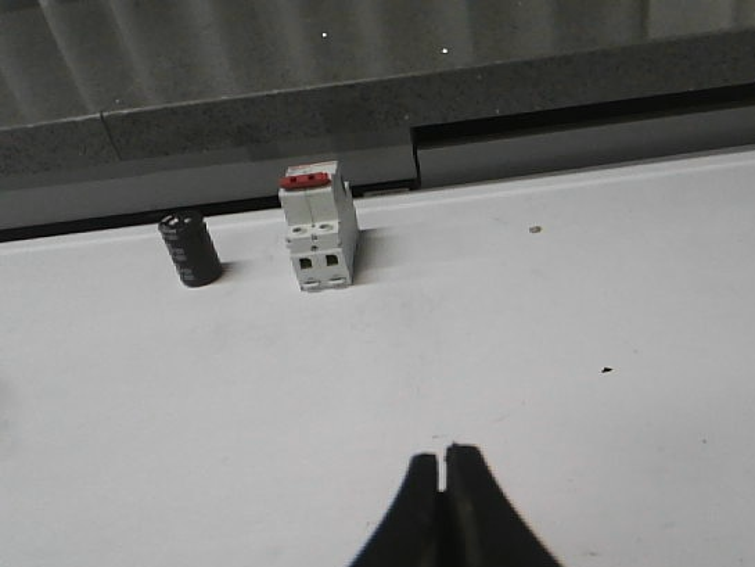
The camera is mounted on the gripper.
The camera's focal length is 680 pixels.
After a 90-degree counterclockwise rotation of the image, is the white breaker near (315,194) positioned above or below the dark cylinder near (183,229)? above
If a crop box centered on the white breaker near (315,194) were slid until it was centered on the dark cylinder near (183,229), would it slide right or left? left
